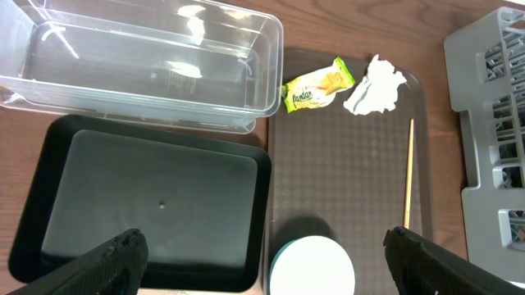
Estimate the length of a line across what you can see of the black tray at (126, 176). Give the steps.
Actual span ≈ 27.7 cm
Edge pixels: (29, 196), (263, 224)
Apparent span = √((263 − 29)² + (224 − 196)²) = 236 px
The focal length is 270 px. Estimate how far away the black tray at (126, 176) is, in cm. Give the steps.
Distance from the camera = focal length × actual span / apparent span = 270 × 27.7 / 236 = 31.7 cm
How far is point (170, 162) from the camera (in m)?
0.37
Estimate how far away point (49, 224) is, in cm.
31.6
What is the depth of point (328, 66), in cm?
45.9
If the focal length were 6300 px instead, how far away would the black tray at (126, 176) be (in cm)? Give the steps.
Distance from the camera = focal length × actual span / apparent span = 6300 × 27.7 / 236 = 739.4 cm
